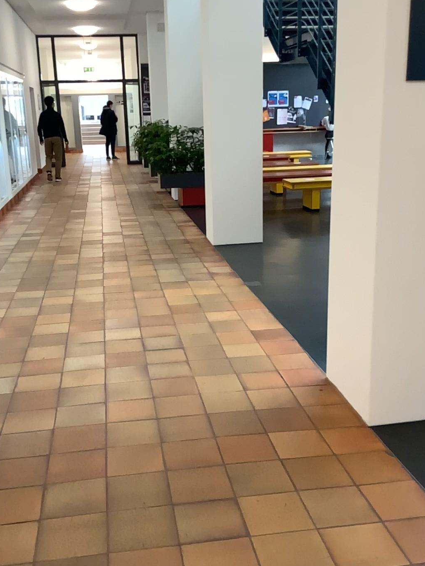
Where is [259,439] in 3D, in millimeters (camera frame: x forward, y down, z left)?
(3075, 734, -218)

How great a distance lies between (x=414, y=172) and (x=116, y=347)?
7.42 ft

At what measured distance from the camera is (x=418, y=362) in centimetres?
316

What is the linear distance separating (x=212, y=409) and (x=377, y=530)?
120 cm

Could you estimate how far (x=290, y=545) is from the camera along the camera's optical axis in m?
2.32

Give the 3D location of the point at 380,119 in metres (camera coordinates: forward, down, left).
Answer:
(2.88, -0.71, -0.73)

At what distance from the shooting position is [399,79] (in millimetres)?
2803

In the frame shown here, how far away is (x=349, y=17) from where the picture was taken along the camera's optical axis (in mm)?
2965

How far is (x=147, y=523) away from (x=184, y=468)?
414mm

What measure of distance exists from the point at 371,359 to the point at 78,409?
1508 mm

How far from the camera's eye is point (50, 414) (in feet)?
11.0

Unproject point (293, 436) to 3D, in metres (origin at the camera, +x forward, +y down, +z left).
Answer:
(3.10, 0.72, -0.38)

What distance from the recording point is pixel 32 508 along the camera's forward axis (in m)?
2.57

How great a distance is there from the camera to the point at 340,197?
330cm

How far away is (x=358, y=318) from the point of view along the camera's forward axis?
3284 mm

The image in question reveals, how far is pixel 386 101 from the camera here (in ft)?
9.29
